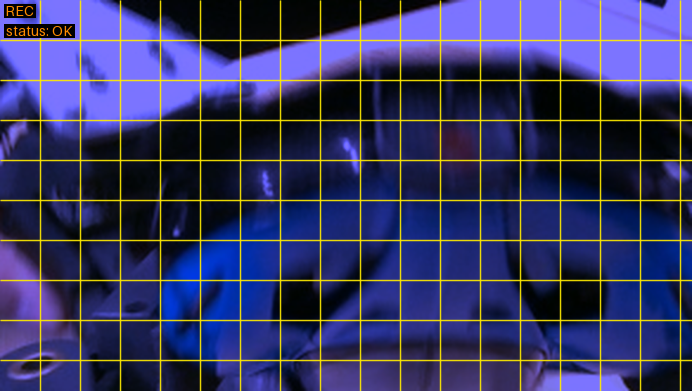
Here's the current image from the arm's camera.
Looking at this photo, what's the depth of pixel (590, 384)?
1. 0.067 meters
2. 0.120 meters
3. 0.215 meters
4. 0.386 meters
3.
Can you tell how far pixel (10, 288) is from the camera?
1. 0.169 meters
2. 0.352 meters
1.
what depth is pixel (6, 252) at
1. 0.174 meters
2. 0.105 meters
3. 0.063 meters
1.
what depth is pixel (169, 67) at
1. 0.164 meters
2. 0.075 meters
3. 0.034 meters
1.
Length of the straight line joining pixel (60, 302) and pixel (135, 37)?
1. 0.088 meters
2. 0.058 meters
1.
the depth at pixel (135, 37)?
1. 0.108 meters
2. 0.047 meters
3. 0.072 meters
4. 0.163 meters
4.
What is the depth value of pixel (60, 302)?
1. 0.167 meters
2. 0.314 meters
1.
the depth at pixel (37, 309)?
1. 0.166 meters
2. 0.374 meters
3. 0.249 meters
1.
